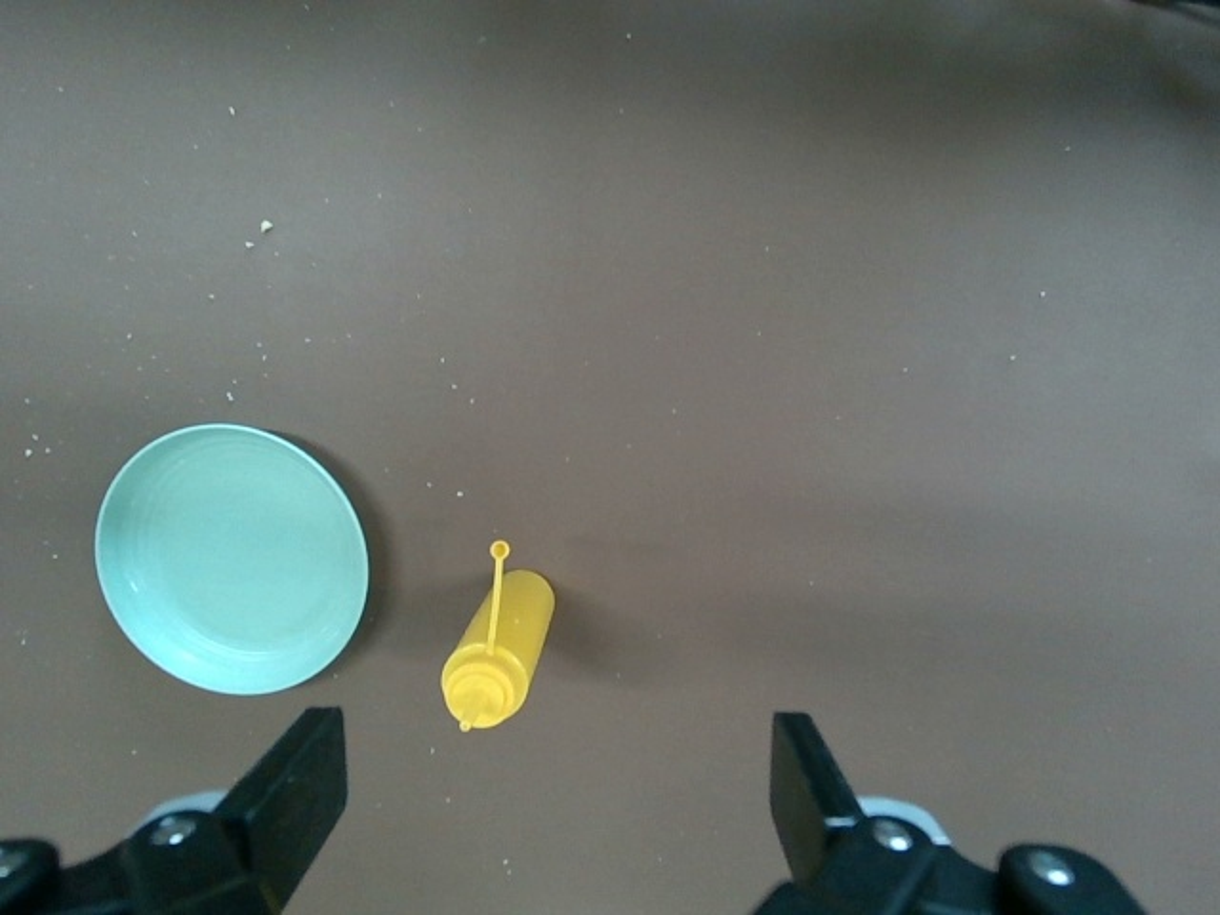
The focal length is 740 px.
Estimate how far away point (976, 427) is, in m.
0.510
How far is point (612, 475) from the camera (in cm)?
52.5
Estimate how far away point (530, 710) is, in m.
0.555
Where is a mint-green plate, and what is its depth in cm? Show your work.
Location: (231, 553)
Endpoints: (96, 559), (366, 559)
Size in the image = 366 - 96 = 270 px
Real size ≈ 19.6 cm
Distance from the camera = focal length * real size / size in the image = 740 * 19.6 / 270 = 53.7 cm
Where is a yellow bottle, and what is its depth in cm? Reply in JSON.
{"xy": [492, 662], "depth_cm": 39.6}
